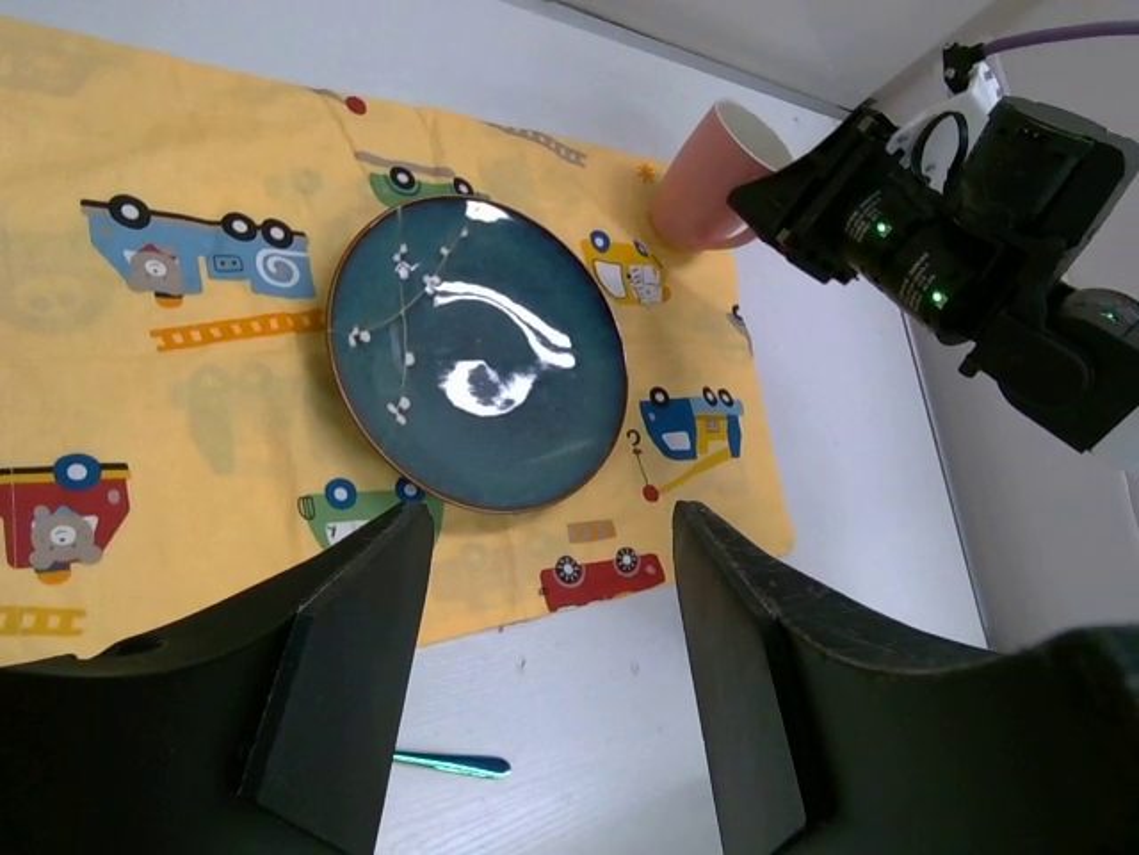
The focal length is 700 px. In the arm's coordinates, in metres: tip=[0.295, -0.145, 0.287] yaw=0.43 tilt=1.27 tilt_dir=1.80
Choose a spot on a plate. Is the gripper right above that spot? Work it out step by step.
Plate: at (476, 348)
Spot straight below the gripper: (285, 607)
Gap right in the image ≈ 0.098 m
Gap up in the image ≈ 0.173 m
Image right, in the arm's axes = (cos(yaw), sin(yaw)) = (cos(0.43), sin(0.43)) = (0.909, 0.417)
Image up, in the arm's axes = (-sin(yaw), cos(yaw)) = (-0.417, 0.909)
Move = gap right × image right + gap up × image up = 0.098 × (0.909, 0.417) + 0.173 × (-0.417, 0.909) = (0.017, 0.198) m
New position = tip + move = (0.295, -0.145) + (0.017, 0.198) = (0.312, 0.053) m
Distance to move = √(0.017² + 0.198²) = 0.199 m
Lined up (within 0.02 m)? 0.199 ≥ 0.02, so no
